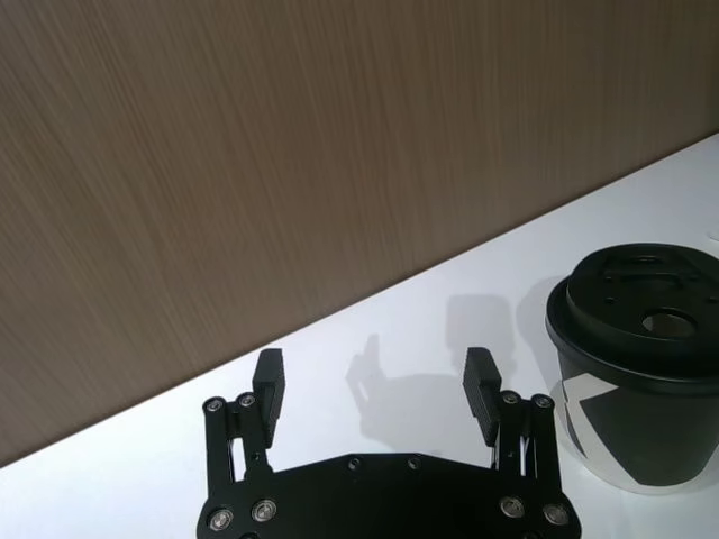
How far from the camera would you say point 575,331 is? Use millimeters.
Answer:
217 millimeters.
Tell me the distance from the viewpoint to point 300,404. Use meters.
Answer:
0.332 meters.
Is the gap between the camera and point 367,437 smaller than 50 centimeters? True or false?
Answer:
True.
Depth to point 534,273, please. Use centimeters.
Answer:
41.1 centimeters.
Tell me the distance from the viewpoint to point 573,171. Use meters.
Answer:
0.507 meters.
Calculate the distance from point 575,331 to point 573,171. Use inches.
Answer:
13.9 inches.
